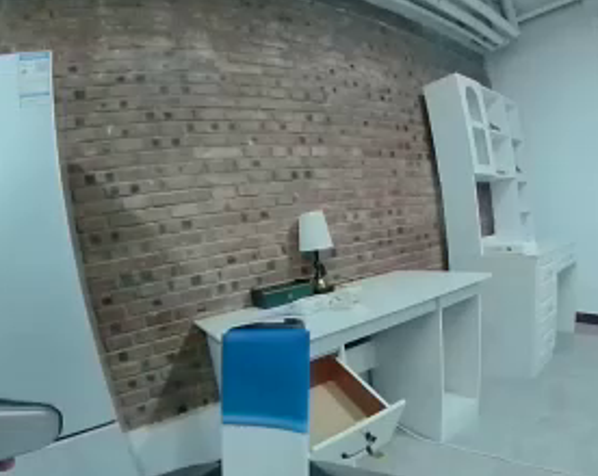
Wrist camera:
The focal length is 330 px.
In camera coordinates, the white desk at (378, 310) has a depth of 1.19 m.
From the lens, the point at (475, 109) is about 2.28 m away.
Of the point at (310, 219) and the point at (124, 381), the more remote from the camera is the point at (310, 219).
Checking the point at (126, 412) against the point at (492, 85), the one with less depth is the point at (126, 412).
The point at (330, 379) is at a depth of 1.11 m.
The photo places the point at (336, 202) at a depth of 1.89 m.
